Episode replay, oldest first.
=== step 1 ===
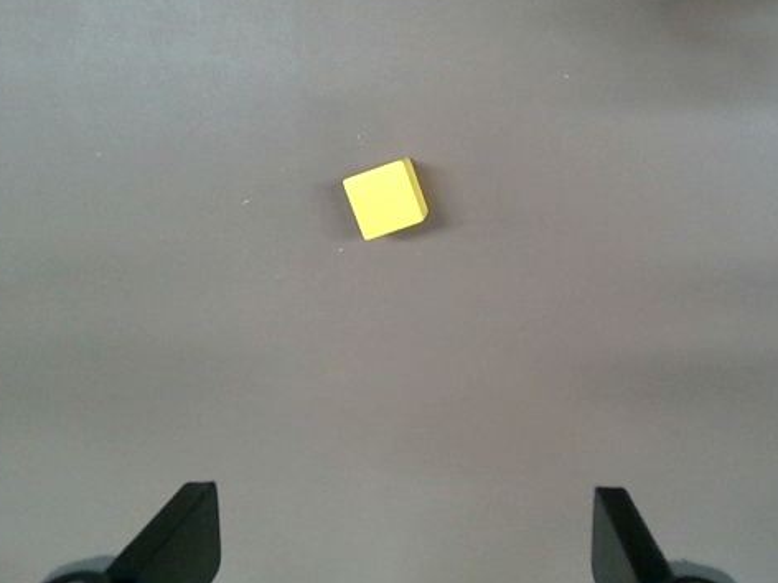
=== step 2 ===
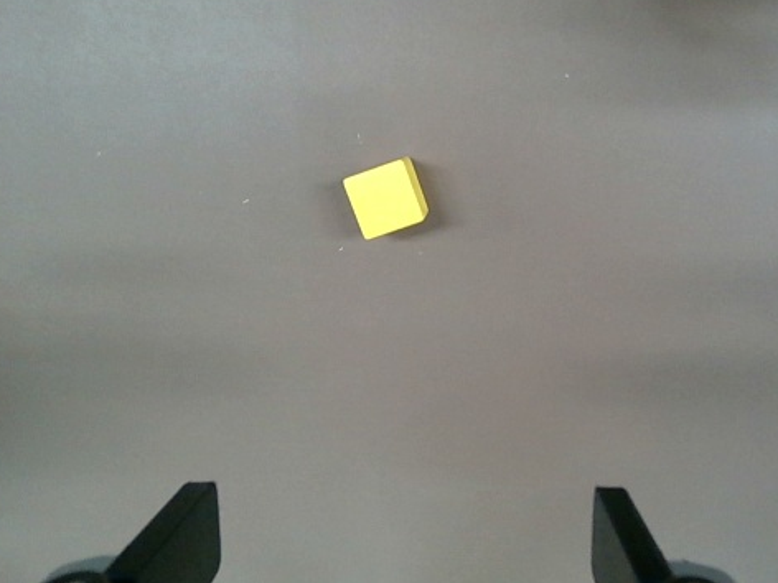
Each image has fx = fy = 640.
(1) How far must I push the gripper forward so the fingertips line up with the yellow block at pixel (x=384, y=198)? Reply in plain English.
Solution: Looks like 325 millimeters.
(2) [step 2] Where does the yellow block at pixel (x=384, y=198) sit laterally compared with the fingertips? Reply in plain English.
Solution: Roughly 38 millimeters to the left.
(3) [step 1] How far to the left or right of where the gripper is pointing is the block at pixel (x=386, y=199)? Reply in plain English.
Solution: Roughly 37 millimeters to the left for the block at pixel (x=386, y=199).
